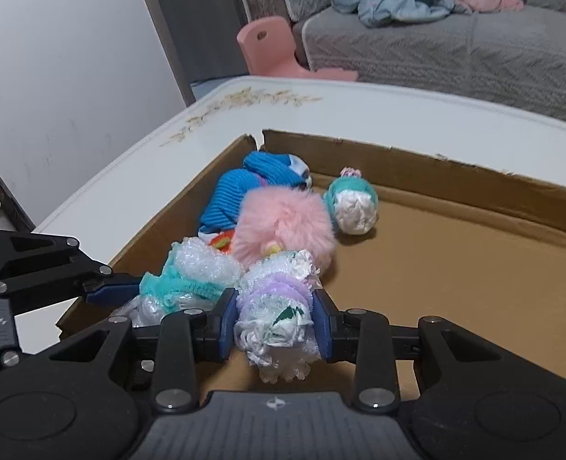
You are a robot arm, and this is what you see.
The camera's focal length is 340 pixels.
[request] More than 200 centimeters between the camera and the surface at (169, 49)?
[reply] No.
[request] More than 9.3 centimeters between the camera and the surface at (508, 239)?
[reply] Yes.
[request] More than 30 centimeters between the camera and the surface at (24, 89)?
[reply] Yes.
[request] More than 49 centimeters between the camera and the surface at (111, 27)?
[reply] Yes.
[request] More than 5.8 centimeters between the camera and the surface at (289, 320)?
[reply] Yes.
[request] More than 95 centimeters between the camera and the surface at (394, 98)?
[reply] No.
